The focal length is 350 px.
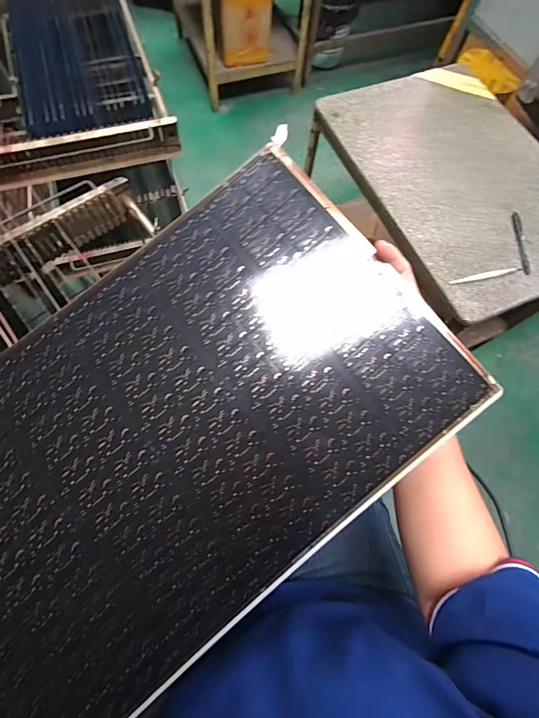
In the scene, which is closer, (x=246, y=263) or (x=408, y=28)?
(x=246, y=263)

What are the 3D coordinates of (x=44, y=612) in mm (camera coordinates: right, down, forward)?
(-180, 202, 282)

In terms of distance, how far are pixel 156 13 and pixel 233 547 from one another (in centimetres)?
235.0

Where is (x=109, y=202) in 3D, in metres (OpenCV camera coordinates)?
(-0.297, -0.290, 0.623)

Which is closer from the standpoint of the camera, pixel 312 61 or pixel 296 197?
pixel 296 197

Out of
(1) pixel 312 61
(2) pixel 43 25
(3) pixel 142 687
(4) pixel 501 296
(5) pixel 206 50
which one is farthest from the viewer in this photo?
(1) pixel 312 61

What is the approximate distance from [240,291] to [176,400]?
114 millimetres

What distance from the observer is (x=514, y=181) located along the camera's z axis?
28.04 inches

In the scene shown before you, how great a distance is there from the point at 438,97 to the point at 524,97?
6.74 inches

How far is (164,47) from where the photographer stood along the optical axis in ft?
5.540

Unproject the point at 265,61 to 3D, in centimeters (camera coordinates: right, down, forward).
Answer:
(-1.7, -122.8, 137.5)

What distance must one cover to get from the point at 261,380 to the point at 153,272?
0.142 m

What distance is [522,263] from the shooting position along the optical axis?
64.7 cm

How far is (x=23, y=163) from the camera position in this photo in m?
0.652

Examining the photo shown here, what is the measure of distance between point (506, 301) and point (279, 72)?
1.447 metres

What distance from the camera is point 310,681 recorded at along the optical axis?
0.252 meters

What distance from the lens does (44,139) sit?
640 millimetres

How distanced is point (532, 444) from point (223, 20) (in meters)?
1.794

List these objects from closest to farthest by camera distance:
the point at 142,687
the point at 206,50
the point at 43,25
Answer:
1. the point at 142,687
2. the point at 43,25
3. the point at 206,50

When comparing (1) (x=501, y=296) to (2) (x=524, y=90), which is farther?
(2) (x=524, y=90)

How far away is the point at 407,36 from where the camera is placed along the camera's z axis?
1.594 m

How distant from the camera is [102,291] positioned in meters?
0.316

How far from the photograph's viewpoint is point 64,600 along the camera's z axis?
0.935ft
